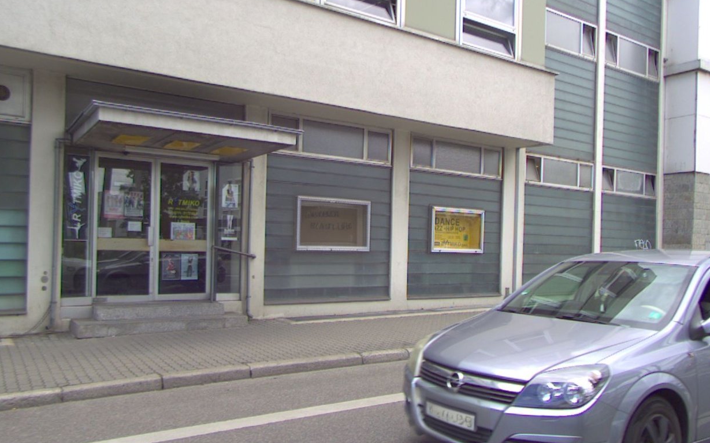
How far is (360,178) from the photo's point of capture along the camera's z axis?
11514 mm

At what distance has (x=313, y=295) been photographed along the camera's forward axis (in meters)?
10.8

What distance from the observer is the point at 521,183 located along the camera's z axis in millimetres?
14507

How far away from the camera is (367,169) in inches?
456

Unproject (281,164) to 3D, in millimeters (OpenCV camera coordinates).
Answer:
(-1367, -994, 10377)

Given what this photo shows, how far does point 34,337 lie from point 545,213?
1202 cm

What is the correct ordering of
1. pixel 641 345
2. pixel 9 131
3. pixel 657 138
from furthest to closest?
pixel 657 138, pixel 9 131, pixel 641 345

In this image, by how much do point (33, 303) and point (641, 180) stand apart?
16.9 m

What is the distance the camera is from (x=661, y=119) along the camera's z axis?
18.1 metres

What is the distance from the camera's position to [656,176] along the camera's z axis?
59.4 ft

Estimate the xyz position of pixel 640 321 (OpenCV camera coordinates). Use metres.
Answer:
(2.00, 0.68, 4.14)

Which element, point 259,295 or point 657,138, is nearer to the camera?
point 259,295

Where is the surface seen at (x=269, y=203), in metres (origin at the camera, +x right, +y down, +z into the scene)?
(-1.57, -0.32, 10.29)

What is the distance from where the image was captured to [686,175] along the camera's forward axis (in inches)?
692

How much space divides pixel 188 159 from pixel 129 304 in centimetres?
262

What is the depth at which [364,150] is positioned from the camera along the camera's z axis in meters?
11.6

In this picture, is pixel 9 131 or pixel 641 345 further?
pixel 9 131

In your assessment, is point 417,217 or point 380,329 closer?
point 380,329

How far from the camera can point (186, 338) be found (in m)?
7.66

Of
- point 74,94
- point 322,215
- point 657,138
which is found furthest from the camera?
point 657,138

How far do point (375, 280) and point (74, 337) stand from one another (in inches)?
240

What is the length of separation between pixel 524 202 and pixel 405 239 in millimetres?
4162

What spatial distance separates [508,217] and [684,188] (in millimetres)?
6998
